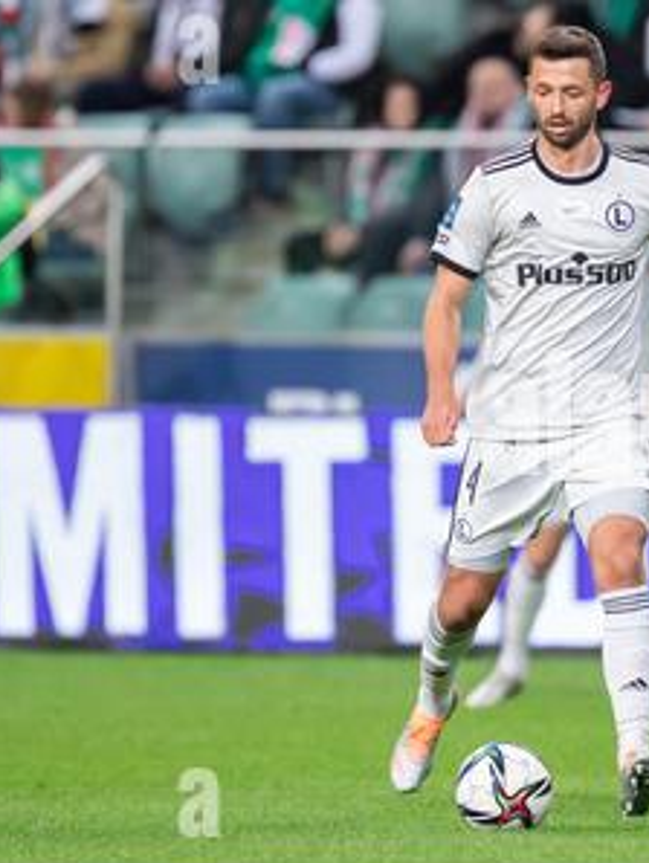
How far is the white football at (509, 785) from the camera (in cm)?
908.6
